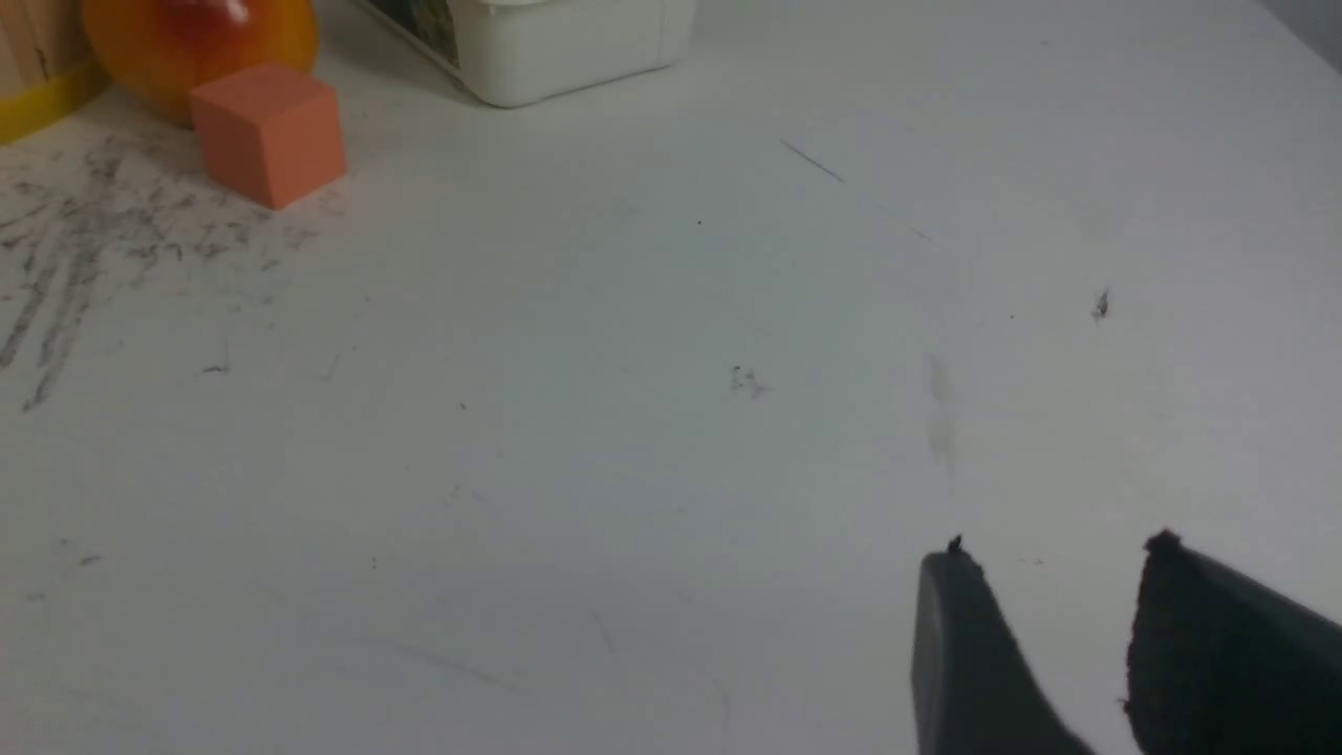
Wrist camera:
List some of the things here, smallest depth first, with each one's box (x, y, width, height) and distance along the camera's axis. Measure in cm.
1. orange cube: [190, 64, 157, 146], 33.7 cm
2. yellow wooden object: [0, 58, 109, 86], 37.1 cm

